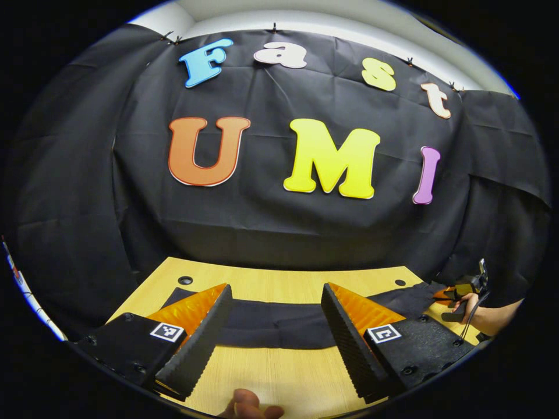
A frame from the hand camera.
<question>Camera distance of pixel (411, 182)?</question>
<answer>About 63.4 cm</answer>
<question>Could you estimate how far pixel (375, 216) is from the camera?</question>
<answer>About 66.6 cm</answer>
<question>Range to pixel (204, 213)?</question>
<answer>About 61.6 cm</answer>
<question>Which one is more distant from the lens: pixel (400, 217) or pixel (209, 164)?</question>
<answer>Pixel (400, 217)</answer>
<question>depth from camera for pixel (181, 213)</question>
<answer>About 61.3 cm</answer>
